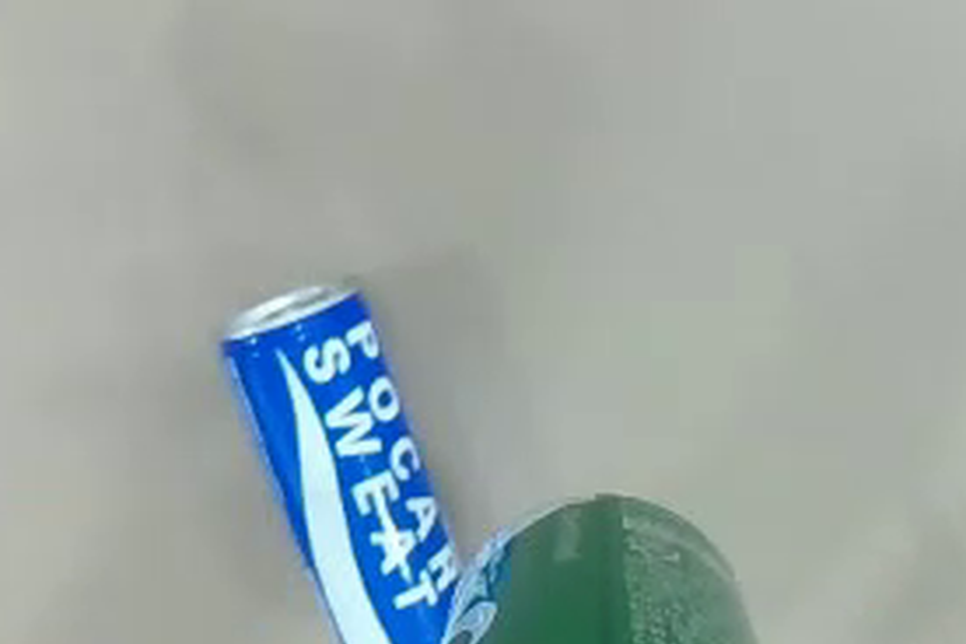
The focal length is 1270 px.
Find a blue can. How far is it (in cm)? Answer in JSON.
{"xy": [306, 355], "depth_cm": 40.0}
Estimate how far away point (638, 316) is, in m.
0.424
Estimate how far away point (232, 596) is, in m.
0.486
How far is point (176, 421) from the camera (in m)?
0.461
